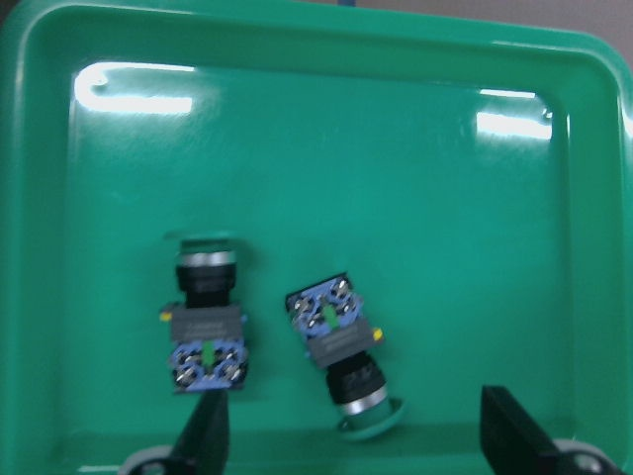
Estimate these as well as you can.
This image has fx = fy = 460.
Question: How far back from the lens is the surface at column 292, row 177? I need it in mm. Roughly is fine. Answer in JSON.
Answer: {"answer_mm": 254}

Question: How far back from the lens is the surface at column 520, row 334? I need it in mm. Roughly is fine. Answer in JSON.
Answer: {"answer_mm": 267}

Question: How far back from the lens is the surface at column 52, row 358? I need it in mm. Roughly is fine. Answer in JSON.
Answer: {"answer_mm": 227}

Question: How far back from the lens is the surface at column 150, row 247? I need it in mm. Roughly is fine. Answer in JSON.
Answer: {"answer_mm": 242}

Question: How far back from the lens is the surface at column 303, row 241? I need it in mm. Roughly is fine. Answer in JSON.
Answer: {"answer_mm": 253}

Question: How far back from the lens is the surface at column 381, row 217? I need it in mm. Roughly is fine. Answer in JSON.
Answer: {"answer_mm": 260}

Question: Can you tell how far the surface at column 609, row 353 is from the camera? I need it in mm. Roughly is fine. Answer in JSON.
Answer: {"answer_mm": 252}

